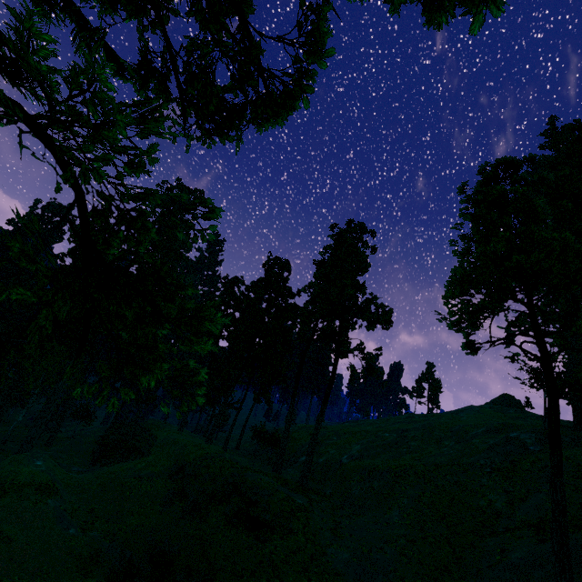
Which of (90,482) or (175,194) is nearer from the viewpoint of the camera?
(175,194)

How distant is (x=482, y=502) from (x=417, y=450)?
14.0 metres

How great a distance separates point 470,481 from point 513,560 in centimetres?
1262

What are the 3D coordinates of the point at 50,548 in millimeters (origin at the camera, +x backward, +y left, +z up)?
(-21422, 17707, -18978)

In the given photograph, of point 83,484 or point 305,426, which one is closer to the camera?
point 83,484

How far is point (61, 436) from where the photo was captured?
189 feet

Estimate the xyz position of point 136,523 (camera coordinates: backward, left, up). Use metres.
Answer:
(-26.47, 14.02, -21.13)

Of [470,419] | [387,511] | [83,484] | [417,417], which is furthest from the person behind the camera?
[417,417]

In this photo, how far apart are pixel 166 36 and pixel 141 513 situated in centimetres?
3567

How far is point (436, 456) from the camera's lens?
34.8 metres

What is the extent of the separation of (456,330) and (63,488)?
39.0 metres

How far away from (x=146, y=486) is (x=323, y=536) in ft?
61.3

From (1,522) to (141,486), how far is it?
10.5 meters

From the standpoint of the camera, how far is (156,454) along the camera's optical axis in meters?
35.6

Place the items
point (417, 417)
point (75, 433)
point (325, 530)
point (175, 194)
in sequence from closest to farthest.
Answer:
point (175, 194), point (325, 530), point (417, 417), point (75, 433)

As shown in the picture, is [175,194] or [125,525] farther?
[125,525]

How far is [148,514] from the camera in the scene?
2725 centimetres

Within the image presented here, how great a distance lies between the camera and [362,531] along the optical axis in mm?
23781

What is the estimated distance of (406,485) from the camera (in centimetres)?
2848

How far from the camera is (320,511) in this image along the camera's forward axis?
2627 cm

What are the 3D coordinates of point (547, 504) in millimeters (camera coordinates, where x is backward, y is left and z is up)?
(-21609, -19077, -15836)

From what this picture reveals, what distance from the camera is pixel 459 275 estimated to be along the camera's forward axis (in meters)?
15.4

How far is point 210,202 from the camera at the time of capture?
5.18m
